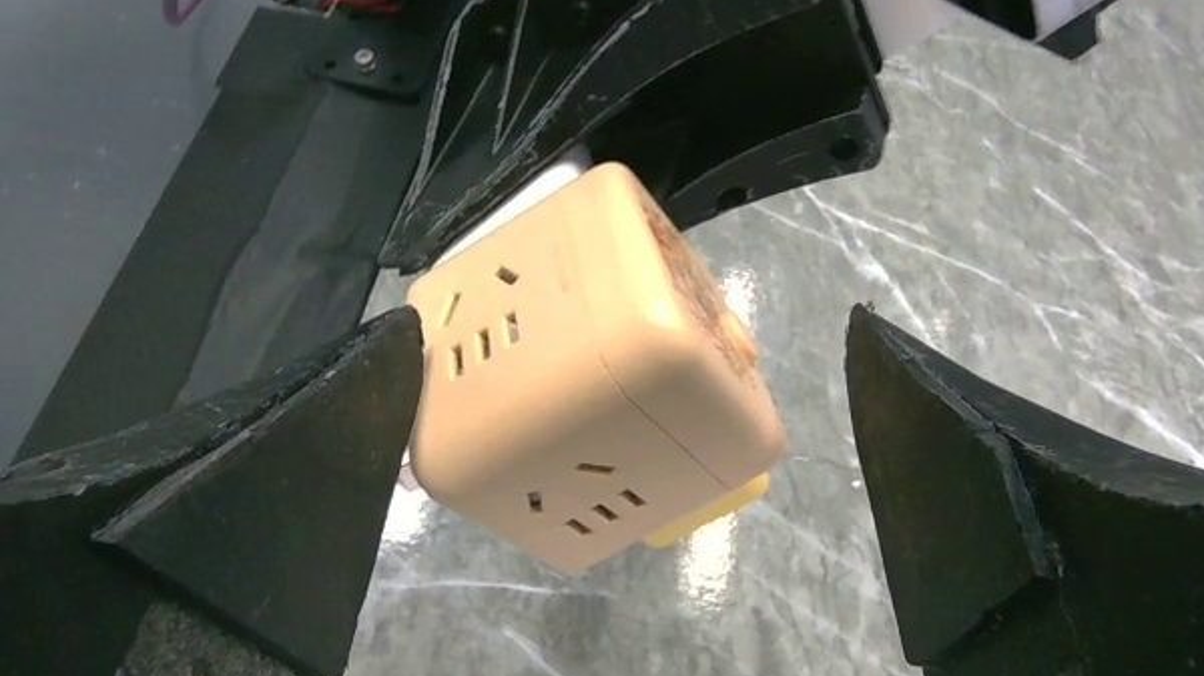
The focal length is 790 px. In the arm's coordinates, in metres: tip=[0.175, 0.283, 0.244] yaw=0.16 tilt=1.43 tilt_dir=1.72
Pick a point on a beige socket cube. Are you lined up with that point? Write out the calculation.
Beige socket cube: at (594, 406)
Spot straight below the gripper: (629, 330)
Gap right in the picture ≈ -0.006 m
Gap up in the picture ≈ -0.018 m
Picture right, in the arm's axes = (cos(yaw), sin(yaw)) = (cos(0.16), sin(0.16)) = (0.987, 0.159)
Picture up, in the arm's axes = (-sin(yaw), cos(yaw)) = (-0.159, 0.987)
Move = gap right · picture right + gap up · picture up = -0.006 · (0.987, 0.159) + (-0.018) · (-0.159, 0.987) = (-0.003, -0.019) m
Target = tip + move = (0.175, 0.283) + (-0.003, -0.019) = (0.172, 0.264) m
Distance to move = √((-0.003)² + (-0.019)²) = 0.019 m
Lined up (within 0.02 m)? 0.019 < 0.02, so yes
